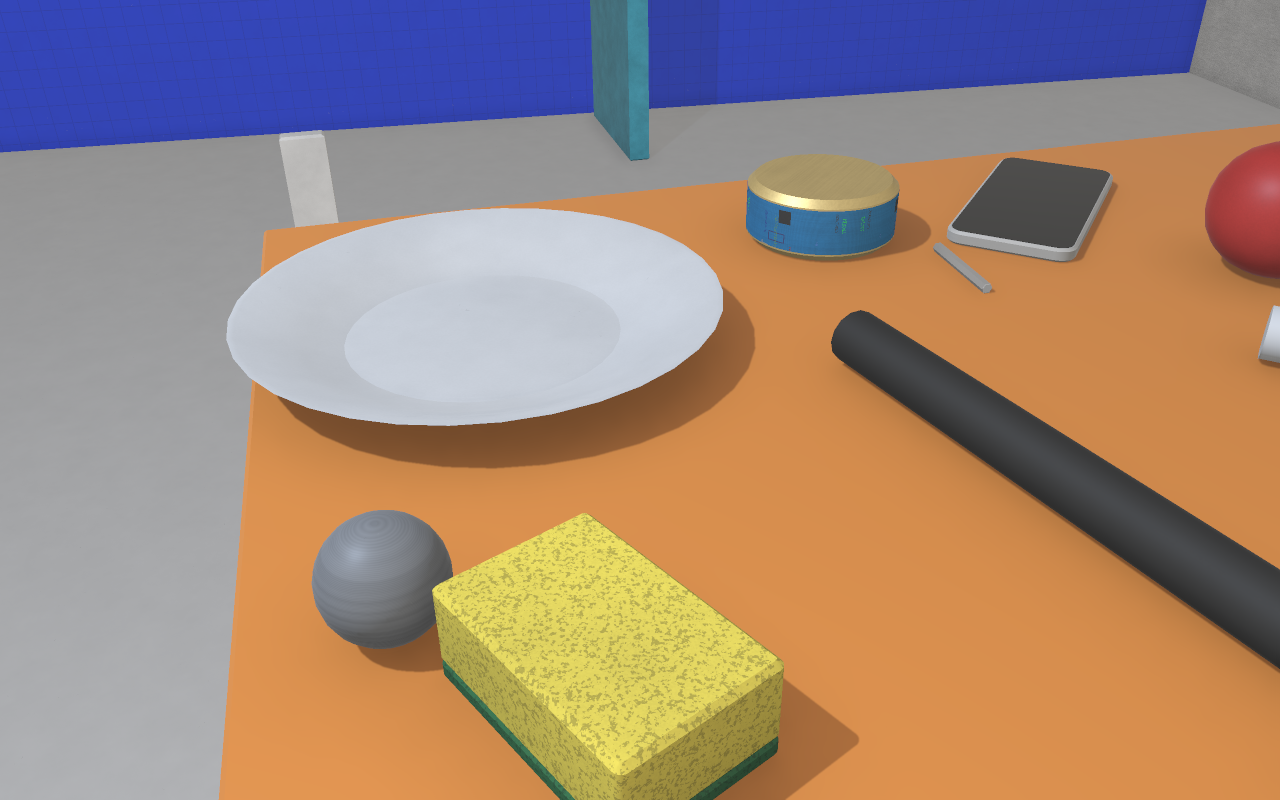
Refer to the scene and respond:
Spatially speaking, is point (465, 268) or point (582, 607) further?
point (465, 268)

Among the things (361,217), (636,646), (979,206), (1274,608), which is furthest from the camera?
(361,217)

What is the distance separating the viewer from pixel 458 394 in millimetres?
469

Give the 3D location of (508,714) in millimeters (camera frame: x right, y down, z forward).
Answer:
(-36, 87, 299)

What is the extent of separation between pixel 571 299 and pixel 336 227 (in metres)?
0.184

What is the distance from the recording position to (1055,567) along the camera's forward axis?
1.221 ft

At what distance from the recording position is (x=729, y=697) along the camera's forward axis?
27.7 cm

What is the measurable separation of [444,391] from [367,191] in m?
2.461

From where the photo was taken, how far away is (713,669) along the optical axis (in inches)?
11.19

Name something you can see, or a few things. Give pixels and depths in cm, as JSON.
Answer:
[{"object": "can", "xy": [821, 206], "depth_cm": 57.8}]

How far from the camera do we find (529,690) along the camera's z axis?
0.924ft

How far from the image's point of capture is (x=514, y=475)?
0.423m

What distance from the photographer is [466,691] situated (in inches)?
12.60

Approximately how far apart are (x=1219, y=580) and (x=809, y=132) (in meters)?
2.981

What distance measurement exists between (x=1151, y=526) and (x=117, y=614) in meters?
1.392

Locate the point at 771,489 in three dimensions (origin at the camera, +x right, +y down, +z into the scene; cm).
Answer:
(5.0, 3.4, 41.3)

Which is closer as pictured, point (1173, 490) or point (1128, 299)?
point (1173, 490)

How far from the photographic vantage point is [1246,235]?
0.545 m
